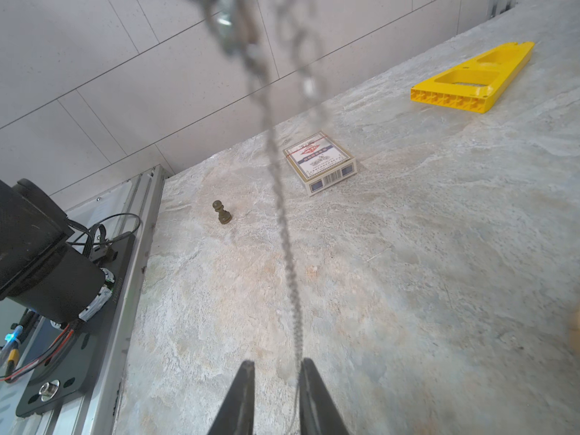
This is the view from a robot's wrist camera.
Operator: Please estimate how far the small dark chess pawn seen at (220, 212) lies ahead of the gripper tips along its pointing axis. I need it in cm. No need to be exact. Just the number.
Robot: 22
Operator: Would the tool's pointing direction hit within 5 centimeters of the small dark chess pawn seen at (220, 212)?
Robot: Nope.
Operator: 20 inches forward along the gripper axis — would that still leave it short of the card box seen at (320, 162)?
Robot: Nope.
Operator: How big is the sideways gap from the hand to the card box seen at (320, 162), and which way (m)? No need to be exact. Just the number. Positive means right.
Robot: 0.05
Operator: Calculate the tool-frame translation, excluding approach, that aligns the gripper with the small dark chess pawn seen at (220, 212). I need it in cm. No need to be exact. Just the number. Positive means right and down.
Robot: -7, 3
